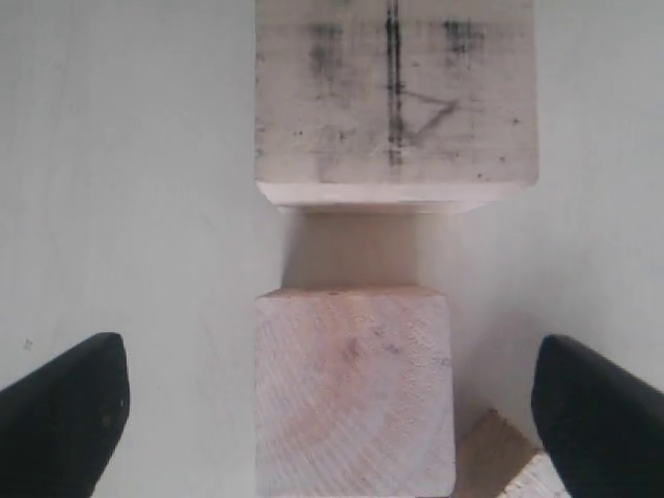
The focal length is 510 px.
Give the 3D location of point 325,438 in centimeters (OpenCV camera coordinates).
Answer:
(-0.2, 6.1, 15.0)

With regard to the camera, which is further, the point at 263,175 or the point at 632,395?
the point at 263,175

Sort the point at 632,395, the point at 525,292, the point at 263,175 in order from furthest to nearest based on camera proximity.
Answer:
the point at 525,292, the point at 263,175, the point at 632,395

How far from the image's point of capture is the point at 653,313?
0.703ft

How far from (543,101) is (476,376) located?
121 mm

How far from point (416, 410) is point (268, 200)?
11.1cm

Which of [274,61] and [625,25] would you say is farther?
[625,25]

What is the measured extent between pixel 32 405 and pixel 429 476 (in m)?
0.108

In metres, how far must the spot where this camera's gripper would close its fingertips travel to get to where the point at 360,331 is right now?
0.034

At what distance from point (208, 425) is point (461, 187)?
148 mm

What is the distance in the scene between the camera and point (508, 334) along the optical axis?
0.708 ft

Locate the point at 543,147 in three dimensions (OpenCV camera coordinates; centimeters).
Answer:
(9.1, -3.5, 22.1)

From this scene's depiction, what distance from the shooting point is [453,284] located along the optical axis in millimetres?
218

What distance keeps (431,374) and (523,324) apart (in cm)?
8.3

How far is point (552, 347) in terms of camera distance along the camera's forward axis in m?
0.112

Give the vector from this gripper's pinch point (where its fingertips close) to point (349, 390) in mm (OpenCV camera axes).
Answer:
(6, 16, 31)

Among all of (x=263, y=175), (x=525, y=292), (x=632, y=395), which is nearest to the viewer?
(x=632, y=395)

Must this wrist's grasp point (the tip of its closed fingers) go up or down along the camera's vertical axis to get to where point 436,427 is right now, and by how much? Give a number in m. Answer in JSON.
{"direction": "down", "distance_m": 0.026}

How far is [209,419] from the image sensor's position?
0.218 meters

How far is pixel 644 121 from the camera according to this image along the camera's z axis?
220 mm

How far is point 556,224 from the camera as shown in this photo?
8.59 inches

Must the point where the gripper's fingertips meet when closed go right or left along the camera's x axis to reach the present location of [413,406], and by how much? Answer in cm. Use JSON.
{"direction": "right", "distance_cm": 2.5}

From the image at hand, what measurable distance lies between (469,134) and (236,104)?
120 millimetres

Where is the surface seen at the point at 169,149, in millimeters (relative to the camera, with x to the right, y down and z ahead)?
(-71, -35, 227)

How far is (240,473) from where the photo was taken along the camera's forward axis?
0.216 metres

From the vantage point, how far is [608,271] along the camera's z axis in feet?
0.709

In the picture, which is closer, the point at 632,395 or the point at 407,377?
the point at 632,395
